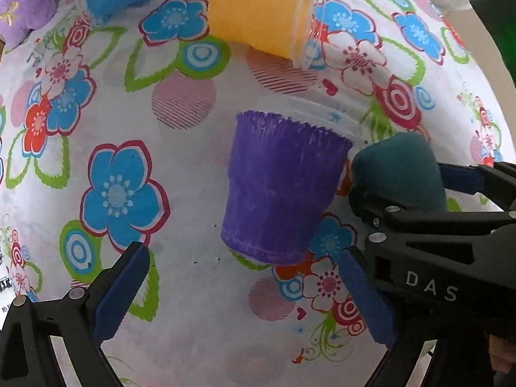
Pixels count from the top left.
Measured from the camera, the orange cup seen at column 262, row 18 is 132 millimeters away.
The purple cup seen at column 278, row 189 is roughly 56 millimeters across.
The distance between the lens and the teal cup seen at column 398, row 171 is 120 millimeters.
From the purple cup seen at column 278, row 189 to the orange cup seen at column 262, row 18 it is 116 millimeters.
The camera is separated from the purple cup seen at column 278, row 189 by 108 millimeters.
